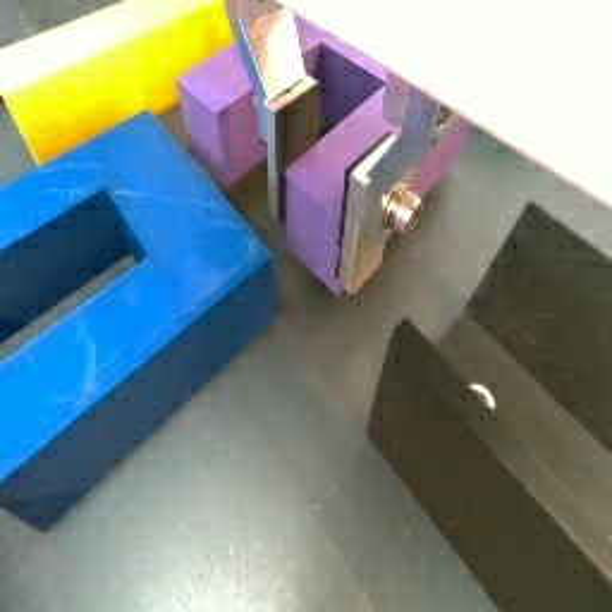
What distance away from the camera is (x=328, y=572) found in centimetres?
11.7

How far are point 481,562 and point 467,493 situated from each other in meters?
0.02

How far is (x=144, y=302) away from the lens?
128 millimetres

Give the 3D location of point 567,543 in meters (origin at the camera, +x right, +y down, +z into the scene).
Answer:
(0.056, 0.037, 0.078)

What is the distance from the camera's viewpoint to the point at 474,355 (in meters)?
0.14

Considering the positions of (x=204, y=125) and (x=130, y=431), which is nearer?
(x=130, y=431)

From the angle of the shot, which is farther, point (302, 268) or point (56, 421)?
point (302, 268)

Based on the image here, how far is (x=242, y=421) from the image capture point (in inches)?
5.52

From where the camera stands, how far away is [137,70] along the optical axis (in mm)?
214

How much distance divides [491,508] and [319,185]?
0.10 meters

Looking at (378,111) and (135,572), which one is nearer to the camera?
(135,572)

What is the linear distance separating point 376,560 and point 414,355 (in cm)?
5.6

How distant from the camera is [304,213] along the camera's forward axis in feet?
0.52

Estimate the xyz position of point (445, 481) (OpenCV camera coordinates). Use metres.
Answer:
(0.042, 0.037, 0.107)

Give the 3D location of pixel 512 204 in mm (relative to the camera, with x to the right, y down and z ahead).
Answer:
(112, -41, 195)

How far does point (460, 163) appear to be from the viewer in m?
0.21

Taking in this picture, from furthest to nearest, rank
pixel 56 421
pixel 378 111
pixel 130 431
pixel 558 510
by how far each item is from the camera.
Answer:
1. pixel 378 111
2. pixel 130 431
3. pixel 56 421
4. pixel 558 510

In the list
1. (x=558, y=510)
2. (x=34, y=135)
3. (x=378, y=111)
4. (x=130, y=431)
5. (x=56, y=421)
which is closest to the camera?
(x=558, y=510)

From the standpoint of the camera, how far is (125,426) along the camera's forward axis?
0.13 m

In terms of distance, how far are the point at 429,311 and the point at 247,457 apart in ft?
0.29

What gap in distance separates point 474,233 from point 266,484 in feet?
0.44

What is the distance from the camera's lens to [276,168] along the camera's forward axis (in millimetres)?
156
